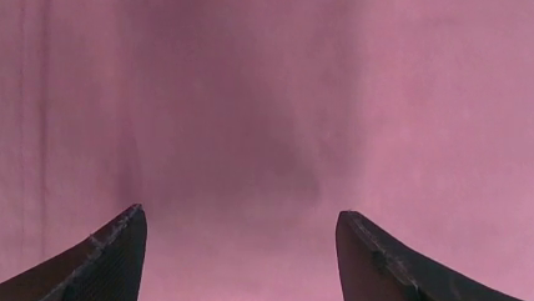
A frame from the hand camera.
### how much distance between gripper fingers and the cloth at (x=245, y=70)
A. 45 mm
B. 27 mm
A.

